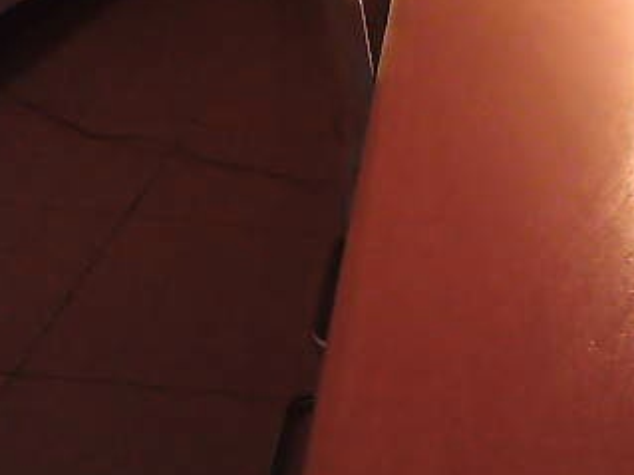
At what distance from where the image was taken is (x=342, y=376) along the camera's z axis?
0.390 m

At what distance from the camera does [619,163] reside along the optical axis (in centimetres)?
60.8

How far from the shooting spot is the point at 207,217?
7.002ft

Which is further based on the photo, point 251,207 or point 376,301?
point 251,207

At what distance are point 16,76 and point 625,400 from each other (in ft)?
9.090

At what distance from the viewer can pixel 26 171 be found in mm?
2303

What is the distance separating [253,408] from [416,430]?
1.218 m

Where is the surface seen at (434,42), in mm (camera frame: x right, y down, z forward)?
(110, -183, 837)

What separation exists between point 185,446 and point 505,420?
1165mm

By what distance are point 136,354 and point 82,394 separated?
13.2 centimetres

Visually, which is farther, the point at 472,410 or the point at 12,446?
the point at 12,446

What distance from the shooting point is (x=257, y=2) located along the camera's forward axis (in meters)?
3.735

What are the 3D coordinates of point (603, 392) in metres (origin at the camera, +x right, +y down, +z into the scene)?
(0.124, 0.067, 0.385)

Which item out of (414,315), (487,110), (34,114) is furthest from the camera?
(34,114)

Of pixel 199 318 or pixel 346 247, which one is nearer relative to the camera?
pixel 346 247

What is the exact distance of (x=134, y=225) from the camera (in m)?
2.091

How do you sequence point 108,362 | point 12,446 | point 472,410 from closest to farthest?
1. point 472,410
2. point 12,446
3. point 108,362

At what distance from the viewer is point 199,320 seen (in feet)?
5.815

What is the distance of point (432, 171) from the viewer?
1.901 feet

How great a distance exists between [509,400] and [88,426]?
4.045ft

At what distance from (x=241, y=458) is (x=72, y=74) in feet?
5.988

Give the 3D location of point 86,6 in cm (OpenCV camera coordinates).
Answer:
(-88.5, -89.1, 354.1)

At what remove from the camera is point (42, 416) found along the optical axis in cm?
152.0
